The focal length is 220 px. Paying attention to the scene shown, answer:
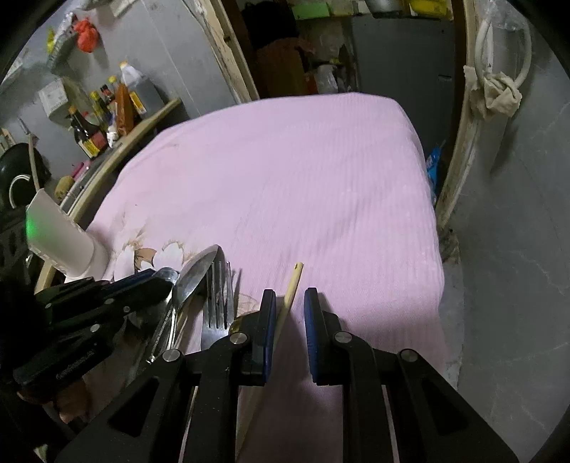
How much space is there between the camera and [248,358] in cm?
7.1

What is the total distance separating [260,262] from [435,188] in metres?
0.949

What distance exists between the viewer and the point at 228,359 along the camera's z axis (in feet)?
0.213

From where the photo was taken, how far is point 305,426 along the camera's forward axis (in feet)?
0.273

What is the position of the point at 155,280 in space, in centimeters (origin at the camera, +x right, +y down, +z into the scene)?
(-9.6, 2.9, 13.8)

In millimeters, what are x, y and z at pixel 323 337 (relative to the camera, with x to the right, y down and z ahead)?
(14, 38, 79)

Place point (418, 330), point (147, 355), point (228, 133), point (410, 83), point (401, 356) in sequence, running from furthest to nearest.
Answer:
1. point (410, 83)
2. point (228, 133)
3. point (147, 355)
4. point (418, 330)
5. point (401, 356)

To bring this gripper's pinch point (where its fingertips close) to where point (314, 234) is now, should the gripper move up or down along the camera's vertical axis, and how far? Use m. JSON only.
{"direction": "up", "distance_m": 0.040}

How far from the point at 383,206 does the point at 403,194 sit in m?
0.022

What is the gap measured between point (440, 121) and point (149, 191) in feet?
3.764

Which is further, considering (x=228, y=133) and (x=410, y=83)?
(x=410, y=83)

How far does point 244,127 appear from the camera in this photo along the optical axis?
25.0cm

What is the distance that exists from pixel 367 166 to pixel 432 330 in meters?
0.135

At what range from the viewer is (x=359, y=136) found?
19.3cm

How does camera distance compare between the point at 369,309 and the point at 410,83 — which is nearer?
the point at 369,309

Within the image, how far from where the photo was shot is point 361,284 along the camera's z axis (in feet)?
0.398

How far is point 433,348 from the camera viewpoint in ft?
0.294

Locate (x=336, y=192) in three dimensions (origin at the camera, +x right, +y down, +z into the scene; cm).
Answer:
(3.8, -3.6, 16.1)

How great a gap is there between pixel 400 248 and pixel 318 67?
1597 mm

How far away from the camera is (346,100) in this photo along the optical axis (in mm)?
241

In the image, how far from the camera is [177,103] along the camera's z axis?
57.4cm

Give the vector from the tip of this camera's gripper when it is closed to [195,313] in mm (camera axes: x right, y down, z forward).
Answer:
(-64, 13, 6)

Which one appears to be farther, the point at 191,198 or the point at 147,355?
the point at 191,198

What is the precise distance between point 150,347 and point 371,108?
33.0 cm

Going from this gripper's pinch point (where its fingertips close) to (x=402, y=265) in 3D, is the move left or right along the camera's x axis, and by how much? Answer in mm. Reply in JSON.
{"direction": "right", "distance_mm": 70}

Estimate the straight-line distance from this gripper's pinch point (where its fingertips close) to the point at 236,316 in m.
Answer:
0.035

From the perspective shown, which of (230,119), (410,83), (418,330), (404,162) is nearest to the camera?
(418,330)
